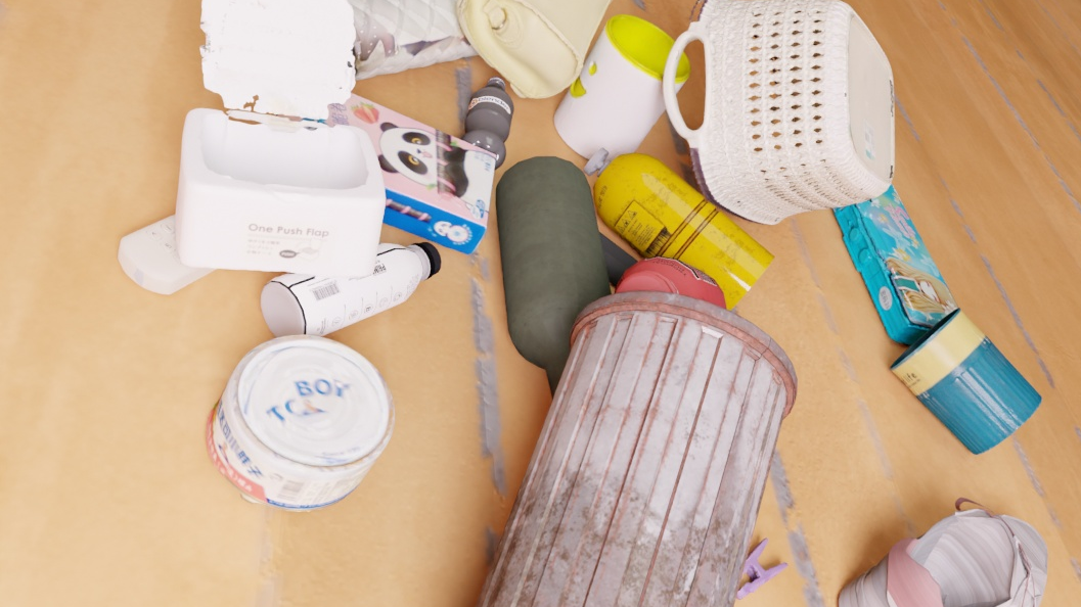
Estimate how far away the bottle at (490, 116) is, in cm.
75.4
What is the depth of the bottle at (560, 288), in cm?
63.7
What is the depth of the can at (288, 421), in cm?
48.9
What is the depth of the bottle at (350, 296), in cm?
57.1
